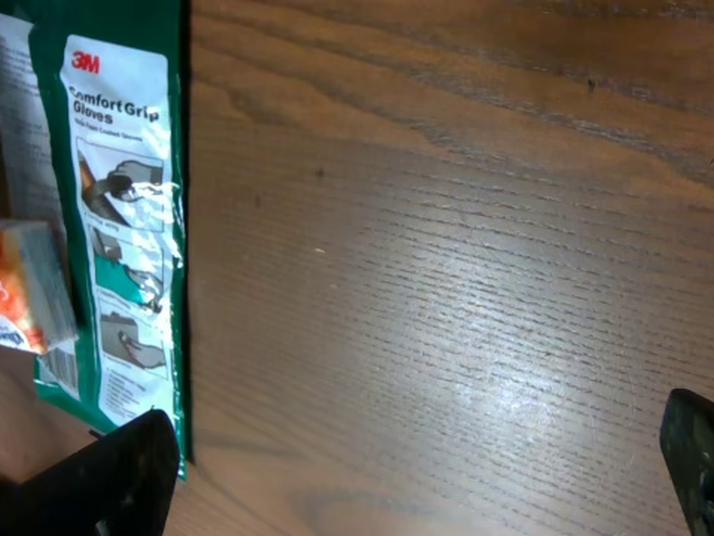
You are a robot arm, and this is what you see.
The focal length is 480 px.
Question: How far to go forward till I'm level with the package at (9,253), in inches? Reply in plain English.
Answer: About 7 inches, forward only.

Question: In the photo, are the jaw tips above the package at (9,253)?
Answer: No.

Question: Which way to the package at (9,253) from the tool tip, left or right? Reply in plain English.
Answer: Looks like left.

